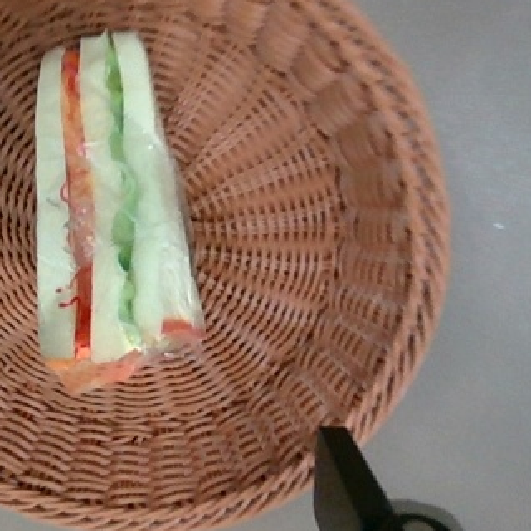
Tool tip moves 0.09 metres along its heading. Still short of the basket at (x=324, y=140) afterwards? Yes.
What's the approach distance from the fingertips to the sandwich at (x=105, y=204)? About 8 centimetres.
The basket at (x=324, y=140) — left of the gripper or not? No.
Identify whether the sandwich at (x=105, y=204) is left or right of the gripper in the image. Left.
